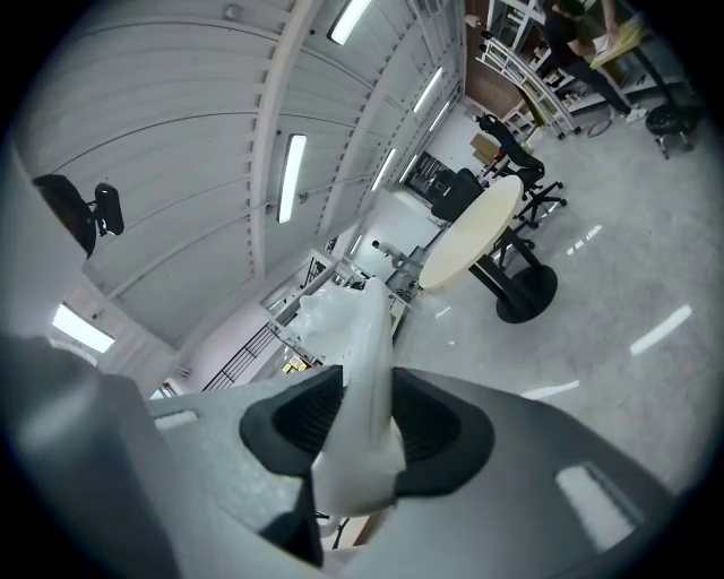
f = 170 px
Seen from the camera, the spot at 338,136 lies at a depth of 215 centimeters.
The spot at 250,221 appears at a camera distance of 189 centimeters.
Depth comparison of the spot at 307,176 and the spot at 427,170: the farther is the spot at 427,170.
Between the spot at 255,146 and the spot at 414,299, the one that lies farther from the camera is the spot at 414,299.
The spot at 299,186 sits 229 centimeters from the camera.
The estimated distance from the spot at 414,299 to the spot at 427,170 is 434 centimeters.
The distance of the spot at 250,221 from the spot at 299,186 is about 92 centimeters.
